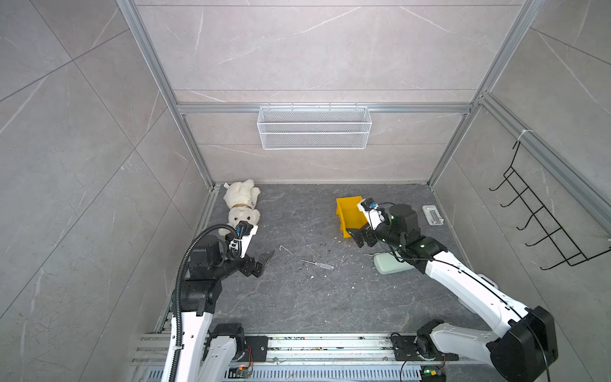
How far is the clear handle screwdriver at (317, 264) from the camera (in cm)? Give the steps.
Endpoints: (301, 259), (333, 268)
Actual size ≈ 13.4 cm
Size in the image = √((333 − 301)² + (268 − 259)²) = 33 px
Focal length ≈ 230 px
Distance from the camera = focal length × actual size ÷ size in the image = 230 × 13.4 ÷ 33 = 93.4 cm
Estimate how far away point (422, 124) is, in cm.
101.8
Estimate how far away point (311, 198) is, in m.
1.174
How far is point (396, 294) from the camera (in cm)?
87.2
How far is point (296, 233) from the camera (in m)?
1.038
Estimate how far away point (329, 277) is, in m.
0.905
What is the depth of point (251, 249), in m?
0.984
